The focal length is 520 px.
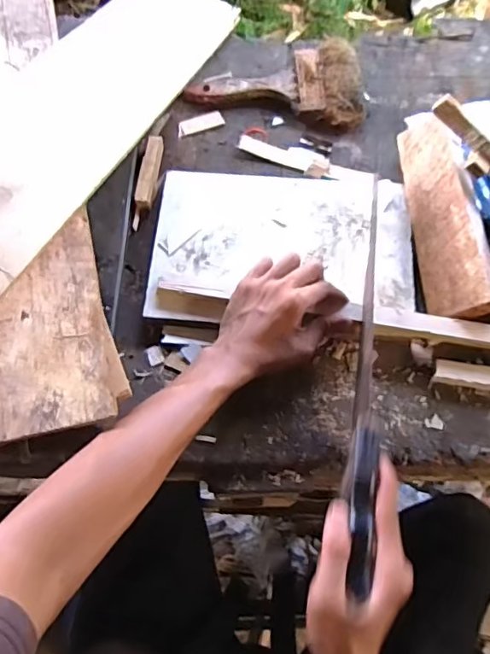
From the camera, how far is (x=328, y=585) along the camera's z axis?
1.222 feet

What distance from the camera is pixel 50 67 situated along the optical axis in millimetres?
564

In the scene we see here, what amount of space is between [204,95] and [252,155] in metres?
0.104

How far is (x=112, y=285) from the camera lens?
55.7cm

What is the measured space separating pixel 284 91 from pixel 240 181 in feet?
0.520

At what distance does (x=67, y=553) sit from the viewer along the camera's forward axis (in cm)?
34.2

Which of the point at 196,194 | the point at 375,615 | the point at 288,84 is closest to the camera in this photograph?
the point at 375,615

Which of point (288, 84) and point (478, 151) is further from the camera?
point (288, 84)

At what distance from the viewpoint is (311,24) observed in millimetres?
2069

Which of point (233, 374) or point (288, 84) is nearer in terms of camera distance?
point (233, 374)

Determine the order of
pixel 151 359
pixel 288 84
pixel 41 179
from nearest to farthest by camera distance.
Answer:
pixel 41 179 < pixel 151 359 < pixel 288 84

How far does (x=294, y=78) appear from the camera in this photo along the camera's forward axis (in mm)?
675

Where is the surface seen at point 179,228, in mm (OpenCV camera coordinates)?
(-73, -109, 582)

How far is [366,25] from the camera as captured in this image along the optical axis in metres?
2.039

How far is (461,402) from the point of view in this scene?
20.85 inches

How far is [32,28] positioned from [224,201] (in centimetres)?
29.0

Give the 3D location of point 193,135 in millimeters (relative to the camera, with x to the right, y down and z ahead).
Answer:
(-65, -241, 660)

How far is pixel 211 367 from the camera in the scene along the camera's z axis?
477 mm

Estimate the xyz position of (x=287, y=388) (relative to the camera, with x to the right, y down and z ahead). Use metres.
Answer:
(0.043, 0.062, 0.530)

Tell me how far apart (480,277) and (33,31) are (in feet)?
1.809

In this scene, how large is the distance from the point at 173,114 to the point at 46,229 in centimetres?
29.4

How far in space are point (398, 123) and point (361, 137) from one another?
0.180 feet

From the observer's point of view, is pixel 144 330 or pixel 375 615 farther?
pixel 144 330
